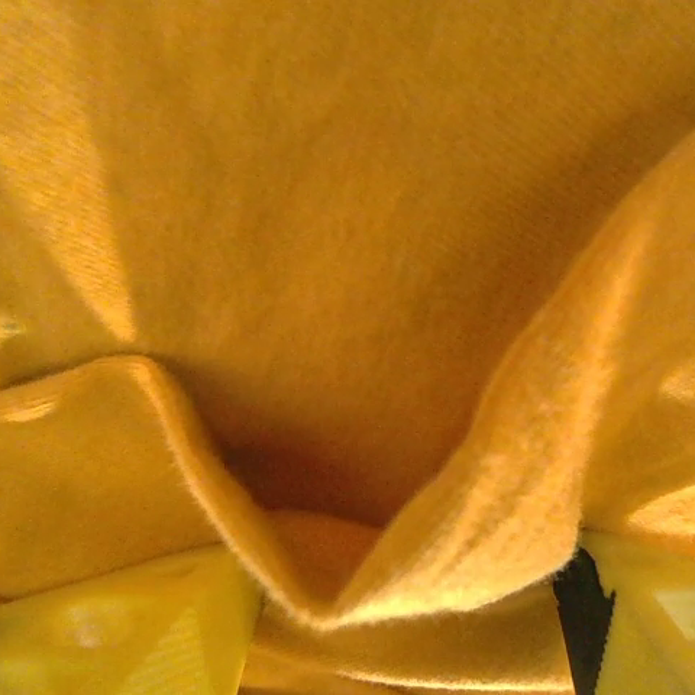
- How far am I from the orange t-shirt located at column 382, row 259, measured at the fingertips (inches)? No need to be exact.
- ~2 inches
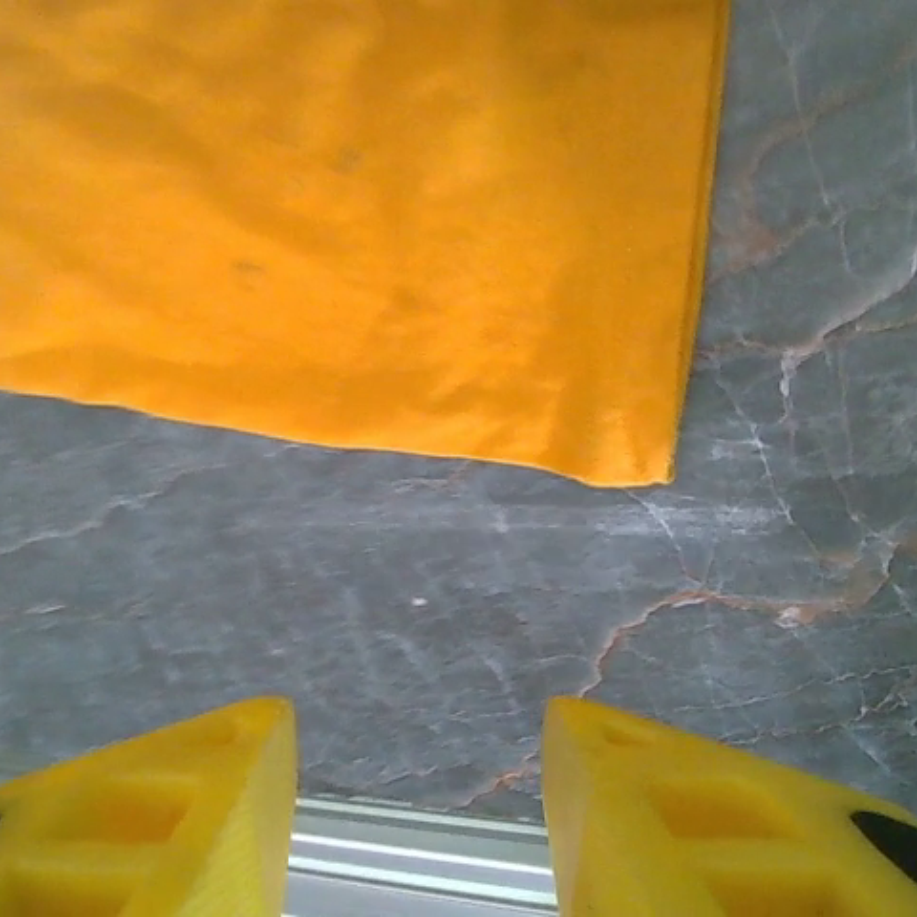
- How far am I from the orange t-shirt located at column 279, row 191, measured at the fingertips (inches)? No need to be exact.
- ~5 inches
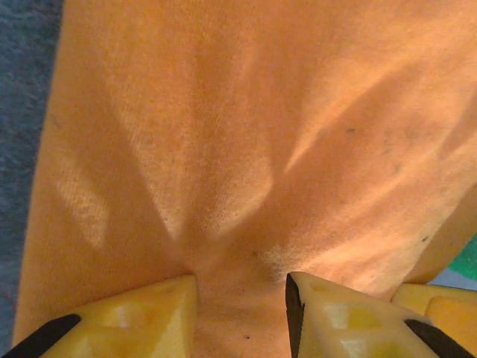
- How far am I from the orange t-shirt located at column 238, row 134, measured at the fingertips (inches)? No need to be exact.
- ~2 inches
